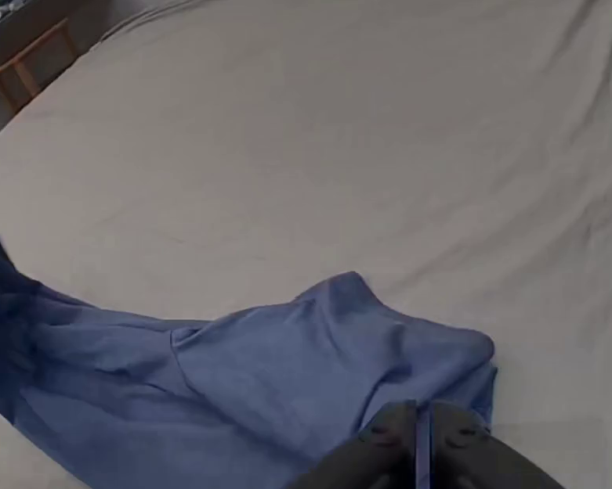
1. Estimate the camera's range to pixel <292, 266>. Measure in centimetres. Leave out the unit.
40.6
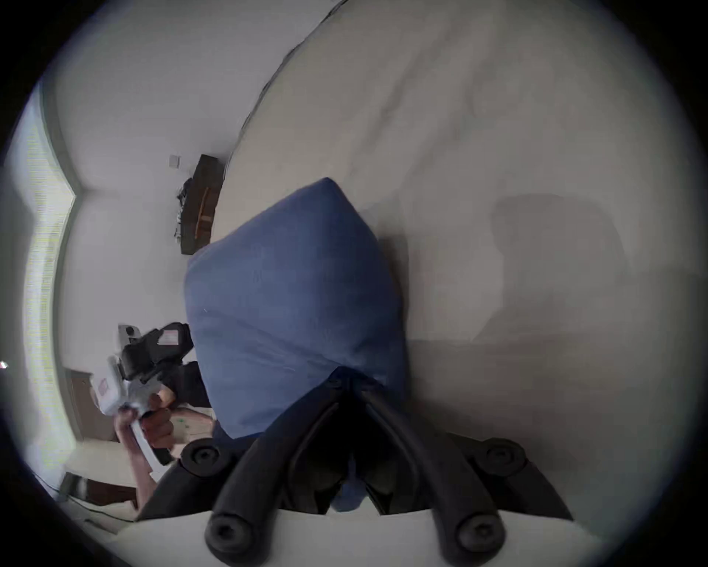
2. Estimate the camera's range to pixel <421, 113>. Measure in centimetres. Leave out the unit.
8.3
